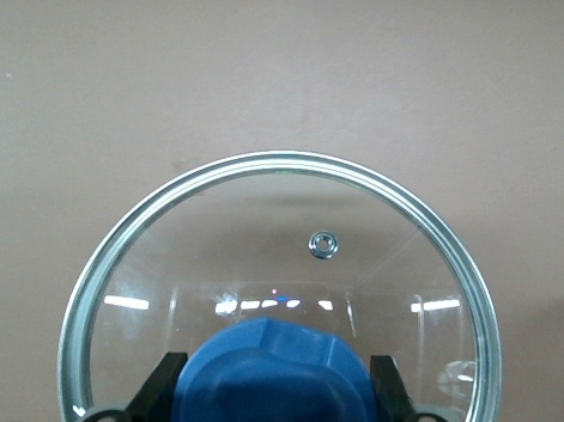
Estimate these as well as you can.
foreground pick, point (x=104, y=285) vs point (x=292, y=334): point (x=292, y=334)
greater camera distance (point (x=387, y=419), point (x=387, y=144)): point (x=387, y=144)
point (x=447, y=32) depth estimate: 0.344 m
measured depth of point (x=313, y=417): 0.136 m
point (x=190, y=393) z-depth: 0.137 m
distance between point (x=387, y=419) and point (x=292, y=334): 0.036 m
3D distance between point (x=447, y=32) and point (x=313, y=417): 0.309 m
